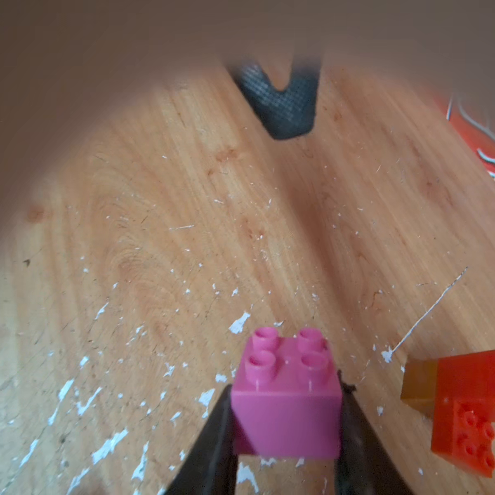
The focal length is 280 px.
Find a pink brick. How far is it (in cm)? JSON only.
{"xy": [287, 387], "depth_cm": 7.7}
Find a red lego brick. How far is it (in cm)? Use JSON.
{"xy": [463, 434], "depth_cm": 18.7}
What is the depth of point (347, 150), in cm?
36.8
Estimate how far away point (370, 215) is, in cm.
33.0
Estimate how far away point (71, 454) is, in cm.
16.2
